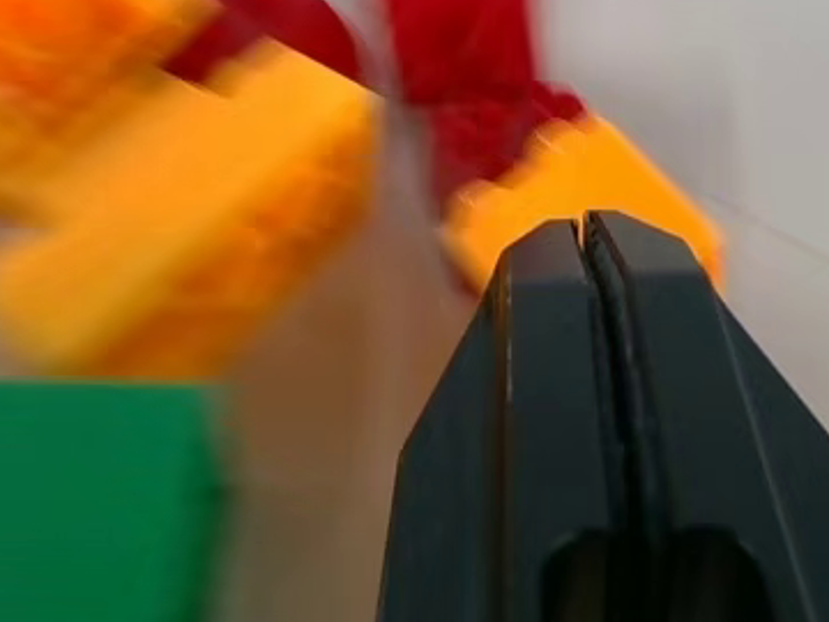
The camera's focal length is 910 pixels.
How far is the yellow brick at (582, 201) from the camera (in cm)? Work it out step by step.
Physical span: about 3.5 cm
Opposite edges: (452, 203), (693, 201)
Apparent span = sqrt((693 - 452)^2 + (203 - 201)^2) = 241 px
Distance = focal length * physical span / apparent span = 910 * 3.5 / 241 = 13.2 cm
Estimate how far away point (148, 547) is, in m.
0.092
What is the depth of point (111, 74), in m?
0.131
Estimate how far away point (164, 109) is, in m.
0.130
